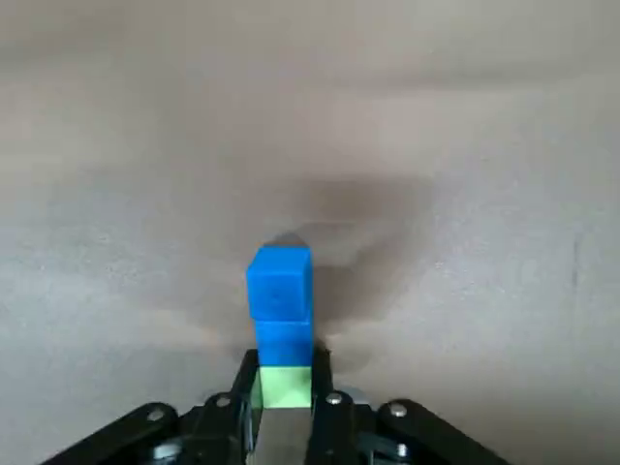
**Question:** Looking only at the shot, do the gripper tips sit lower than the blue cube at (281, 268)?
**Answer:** yes

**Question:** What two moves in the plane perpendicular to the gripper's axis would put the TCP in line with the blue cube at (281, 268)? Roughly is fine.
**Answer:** left: 0 centimeters, up: 5 centimeters

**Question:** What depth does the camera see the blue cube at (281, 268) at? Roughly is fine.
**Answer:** 12 centimeters

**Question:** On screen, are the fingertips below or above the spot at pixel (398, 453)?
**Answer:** above

